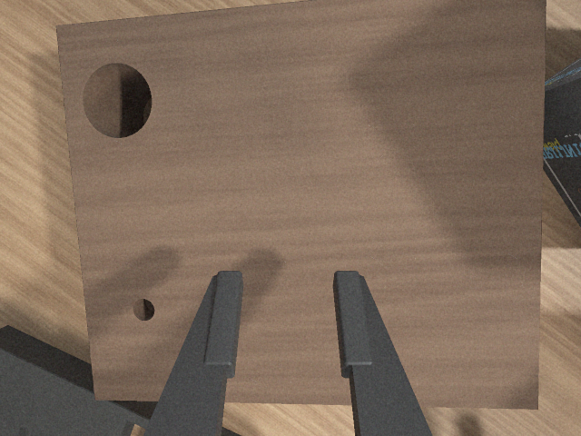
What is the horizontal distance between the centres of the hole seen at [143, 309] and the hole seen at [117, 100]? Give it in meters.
0.086
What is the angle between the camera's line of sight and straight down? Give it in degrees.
9
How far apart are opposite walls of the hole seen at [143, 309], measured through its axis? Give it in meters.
0.010
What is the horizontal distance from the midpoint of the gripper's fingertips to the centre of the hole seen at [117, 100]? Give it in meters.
0.095
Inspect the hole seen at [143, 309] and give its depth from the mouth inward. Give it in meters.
0.011
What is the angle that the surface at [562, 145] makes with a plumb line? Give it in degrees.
0
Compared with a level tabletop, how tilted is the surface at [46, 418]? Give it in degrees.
0
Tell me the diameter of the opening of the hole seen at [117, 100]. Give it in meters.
0.029
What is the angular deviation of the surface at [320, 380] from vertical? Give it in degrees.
90
